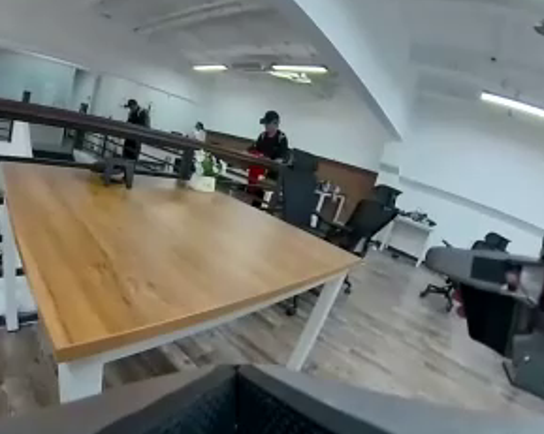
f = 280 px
> From the camera's point of view, is the telephone seen at column 112, row 173 more than 1.3 metres away? Reply YES or NO.
NO
> what is distance of the spot at pixel column 464, row 143 to the camera
Report lengths in m.
4.87
> Which sits closer to the camera, the spot at pixel column 223, row 93 or the spot at pixel column 228, row 310, in this frame?
spot at pixel column 228, row 310
> Which object lies further away from the lens, the spot at pixel column 337, row 361 or the spot at pixel column 287, row 200?
spot at pixel column 287, row 200
> Can you measure the spot at pixel column 93, row 369 to the spot at pixel column 223, row 93, in m?
7.59
> Which is nearer to us in this shot, the spot at pixel column 352, row 361 or the spot at pixel column 93, row 369?
spot at pixel column 93, row 369
> Give the 3D distance separating the telephone seen at column 112, row 173 and the spot at pixel column 337, row 361. Report lengths in m.
1.64
